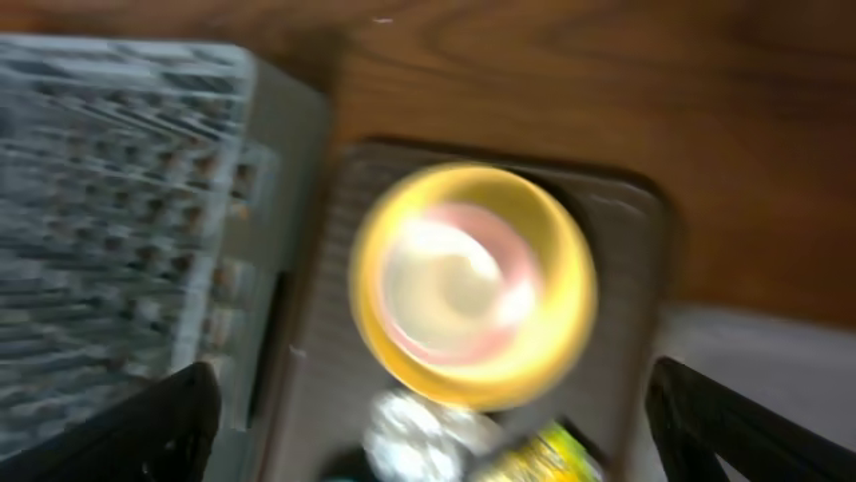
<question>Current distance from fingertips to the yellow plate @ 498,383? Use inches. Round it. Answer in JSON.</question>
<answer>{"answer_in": 10}</answer>
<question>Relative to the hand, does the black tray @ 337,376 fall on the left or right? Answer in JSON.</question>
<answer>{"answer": "left"}</answer>
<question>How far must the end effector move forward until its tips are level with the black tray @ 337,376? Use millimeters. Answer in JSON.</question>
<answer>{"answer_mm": 229}</answer>
